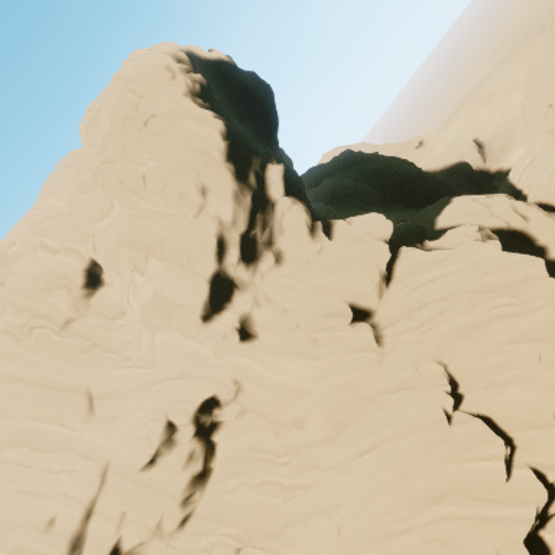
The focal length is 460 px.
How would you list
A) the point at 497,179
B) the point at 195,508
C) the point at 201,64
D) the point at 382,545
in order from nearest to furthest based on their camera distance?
the point at 382,545 → the point at 195,508 → the point at 201,64 → the point at 497,179

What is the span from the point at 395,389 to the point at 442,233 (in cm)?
1307

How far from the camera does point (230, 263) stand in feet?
84.5

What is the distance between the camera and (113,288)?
30552mm

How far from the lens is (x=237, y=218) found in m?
25.8

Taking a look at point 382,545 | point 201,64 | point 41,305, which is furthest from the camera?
point 201,64

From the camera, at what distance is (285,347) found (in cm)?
2482

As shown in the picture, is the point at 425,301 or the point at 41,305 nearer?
the point at 425,301

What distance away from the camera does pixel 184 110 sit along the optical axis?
26.5m

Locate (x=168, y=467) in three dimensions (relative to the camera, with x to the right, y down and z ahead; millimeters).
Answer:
(-5631, 9829, 25530)

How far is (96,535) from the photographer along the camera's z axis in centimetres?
2542

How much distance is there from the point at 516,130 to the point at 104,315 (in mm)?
69468

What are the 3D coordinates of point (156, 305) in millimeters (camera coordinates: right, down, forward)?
(-6403, 1406, 25458)

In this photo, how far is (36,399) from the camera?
29.9 m

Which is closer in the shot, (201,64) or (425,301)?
(425,301)

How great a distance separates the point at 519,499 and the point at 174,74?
2777cm

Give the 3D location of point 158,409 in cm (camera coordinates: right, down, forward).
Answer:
(-612, 676, 2512)

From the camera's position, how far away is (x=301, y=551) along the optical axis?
874 inches

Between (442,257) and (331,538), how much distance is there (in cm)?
1402

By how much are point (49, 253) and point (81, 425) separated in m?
10.9

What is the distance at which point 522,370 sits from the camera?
60.8ft

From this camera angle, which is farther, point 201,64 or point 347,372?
point 201,64

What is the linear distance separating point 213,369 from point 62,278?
12.2 m
